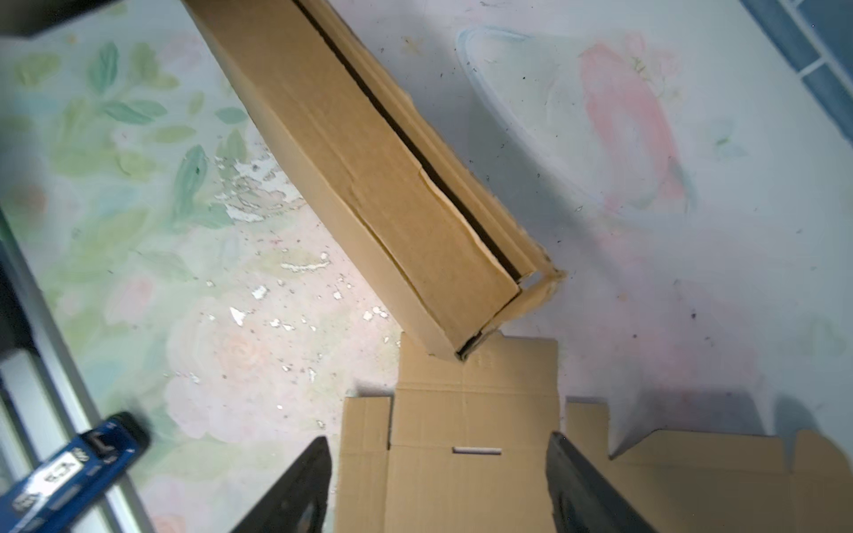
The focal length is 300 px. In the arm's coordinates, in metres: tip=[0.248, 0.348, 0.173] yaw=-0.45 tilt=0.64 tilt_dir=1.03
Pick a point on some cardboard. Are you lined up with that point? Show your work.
Cardboard: at (481, 406)
Going straight down, the gripper lands at: (418, 378)
Offset right in the image ≈ 0.051 m
Offset up in the image ≈ -0.021 m
Image right, in the arm's axes = (cos(yaw), sin(yaw)) = (cos(-0.45), sin(-0.45)) = (0.900, -0.435)
Image up, in the arm's axes = (-sin(yaw), cos(yaw)) = (0.435, 0.900)
Move = offset right × image right + offset up × image up = 0.051 × (0.900, -0.435) + (-0.021) × (0.435, 0.900) = (0.037, -0.041) m
New position = tip + move = (0.248, 0.348) + (0.037, -0.041) = (0.285, 0.307) m
Distance to move = √(0.037² + (-0.041)²) = 0.055 m
Lined up (within 0.02 m)? 0.055 ≥ 0.02, so no
